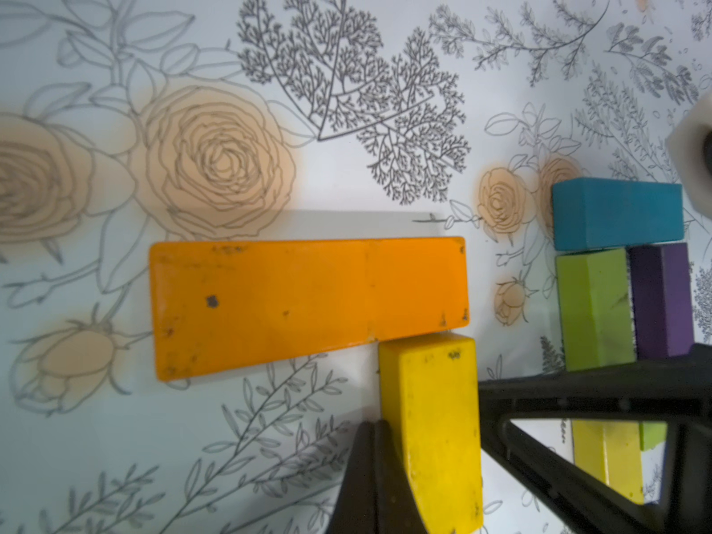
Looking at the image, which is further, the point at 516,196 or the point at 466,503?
the point at 516,196

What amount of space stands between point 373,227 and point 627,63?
0.186 metres

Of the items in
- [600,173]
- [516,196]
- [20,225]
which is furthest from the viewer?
[600,173]

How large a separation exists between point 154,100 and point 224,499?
0.099 m

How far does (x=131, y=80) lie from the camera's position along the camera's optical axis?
0.249 ft

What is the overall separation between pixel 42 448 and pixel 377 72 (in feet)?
0.423

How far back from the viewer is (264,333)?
2.92 inches

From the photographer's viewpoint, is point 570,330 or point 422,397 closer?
point 422,397

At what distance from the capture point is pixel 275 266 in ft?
0.247

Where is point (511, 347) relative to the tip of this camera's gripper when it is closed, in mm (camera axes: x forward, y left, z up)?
(28, -61, 18)

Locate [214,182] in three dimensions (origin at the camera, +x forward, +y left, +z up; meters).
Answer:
(0.082, 0.038, 0.021)

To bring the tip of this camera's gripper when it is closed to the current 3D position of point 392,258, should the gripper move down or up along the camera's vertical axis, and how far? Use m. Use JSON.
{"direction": "up", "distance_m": 0.052}

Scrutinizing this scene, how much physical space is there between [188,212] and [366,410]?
0.252 ft

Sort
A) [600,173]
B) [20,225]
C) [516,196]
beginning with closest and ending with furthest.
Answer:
[20,225] → [516,196] → [600,173]

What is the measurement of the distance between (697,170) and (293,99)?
128 millimetres

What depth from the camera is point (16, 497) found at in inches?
2.65

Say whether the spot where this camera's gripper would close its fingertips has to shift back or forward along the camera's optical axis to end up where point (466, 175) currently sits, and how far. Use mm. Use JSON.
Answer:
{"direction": "forward", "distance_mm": 21}

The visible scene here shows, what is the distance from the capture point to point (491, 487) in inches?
4.68

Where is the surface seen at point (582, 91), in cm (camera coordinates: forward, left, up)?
(14.5, -11.4, 8.3)

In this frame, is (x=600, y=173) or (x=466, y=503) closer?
(x=466, y=503)

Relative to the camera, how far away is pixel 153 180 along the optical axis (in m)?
0.077

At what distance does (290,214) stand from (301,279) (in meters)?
0.022

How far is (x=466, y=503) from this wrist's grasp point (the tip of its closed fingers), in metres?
0.038

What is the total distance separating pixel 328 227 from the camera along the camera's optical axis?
0.311ft

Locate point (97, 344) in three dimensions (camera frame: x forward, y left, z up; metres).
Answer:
(0.073, 0.060, -0.017)

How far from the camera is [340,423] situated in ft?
0.313

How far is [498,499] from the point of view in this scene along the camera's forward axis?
0.120m
